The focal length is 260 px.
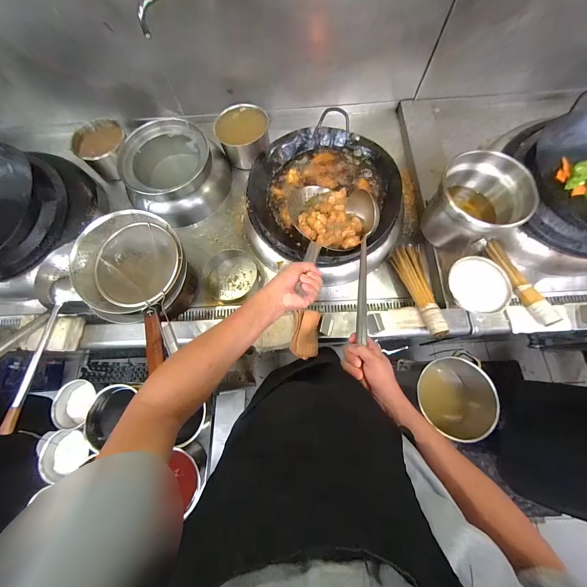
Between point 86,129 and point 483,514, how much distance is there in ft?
4.734

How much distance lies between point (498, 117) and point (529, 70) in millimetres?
148

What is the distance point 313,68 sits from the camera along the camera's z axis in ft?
3.206

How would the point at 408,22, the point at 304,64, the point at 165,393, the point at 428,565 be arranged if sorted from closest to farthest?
1. the point at 428,565
2. the point at 165,393
3. the point at 408,22
4. the point at 304,64

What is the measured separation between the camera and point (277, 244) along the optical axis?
77.8 centimetres

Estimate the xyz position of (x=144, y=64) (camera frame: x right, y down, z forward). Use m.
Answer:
(-0.566, -0.872, 0.959)

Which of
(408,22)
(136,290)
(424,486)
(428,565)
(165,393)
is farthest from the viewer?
(408,22)

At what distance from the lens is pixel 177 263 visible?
706mm

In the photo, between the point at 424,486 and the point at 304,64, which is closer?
the point at 424,486

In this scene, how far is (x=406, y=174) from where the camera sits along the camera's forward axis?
37.95 inches

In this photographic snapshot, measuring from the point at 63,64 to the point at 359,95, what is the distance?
109.6 cm

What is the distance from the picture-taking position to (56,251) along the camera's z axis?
2.699 ft

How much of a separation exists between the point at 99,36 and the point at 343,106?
92.9 cm

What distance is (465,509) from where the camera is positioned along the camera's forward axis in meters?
0.350

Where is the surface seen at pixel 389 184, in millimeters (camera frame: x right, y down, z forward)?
(281, -319, 747)

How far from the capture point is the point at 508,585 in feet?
0.630

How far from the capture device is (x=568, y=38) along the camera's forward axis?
0.827 meters

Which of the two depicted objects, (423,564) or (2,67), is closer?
(423,564)

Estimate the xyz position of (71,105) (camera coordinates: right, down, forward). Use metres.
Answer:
(-0.863, -0.732, 0.984)

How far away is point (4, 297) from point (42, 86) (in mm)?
768

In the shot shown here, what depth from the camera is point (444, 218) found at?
0.733 meters

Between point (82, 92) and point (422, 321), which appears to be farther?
point (82, 92)

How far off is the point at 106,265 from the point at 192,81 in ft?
2.378
